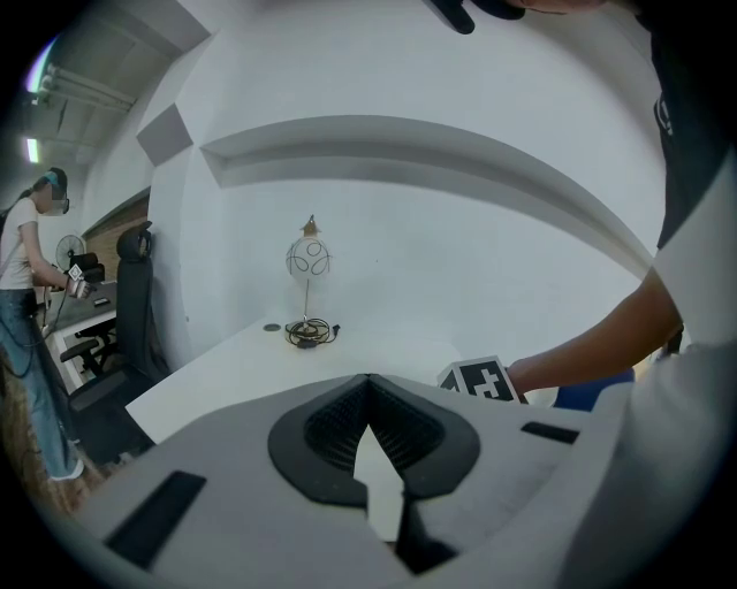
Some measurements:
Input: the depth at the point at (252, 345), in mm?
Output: about 501 millimeters
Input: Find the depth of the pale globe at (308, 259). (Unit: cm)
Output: about 43.8 centimeters
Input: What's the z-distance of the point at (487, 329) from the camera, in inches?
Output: about 25.6 inches
